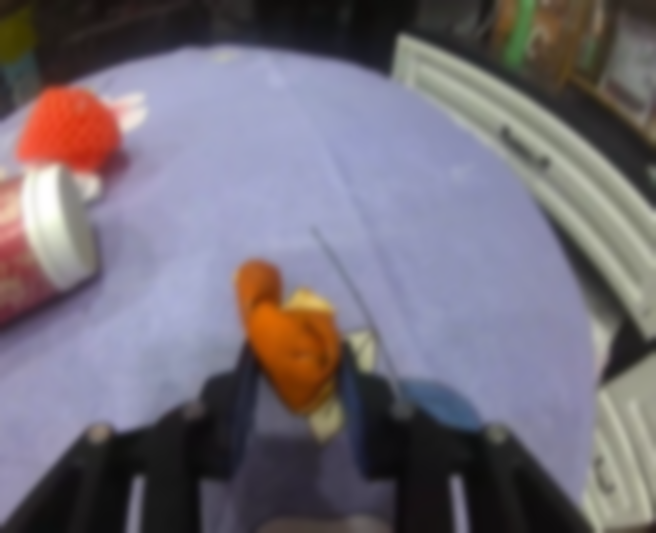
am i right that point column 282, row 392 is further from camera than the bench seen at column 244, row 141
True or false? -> False
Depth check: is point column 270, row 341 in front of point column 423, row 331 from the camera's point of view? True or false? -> True
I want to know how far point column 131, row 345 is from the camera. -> 11.9 centimetres.
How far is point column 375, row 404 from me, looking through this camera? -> That's 8.6 centimetres.
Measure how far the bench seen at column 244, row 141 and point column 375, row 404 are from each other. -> ~20.2 centimetres
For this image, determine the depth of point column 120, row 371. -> I'd say 11.1 centimetres.
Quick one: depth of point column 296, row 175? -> 19.8 centimetres, roughly.
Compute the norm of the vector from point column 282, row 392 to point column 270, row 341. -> Roughly 2.0 centimetres in a straight line.
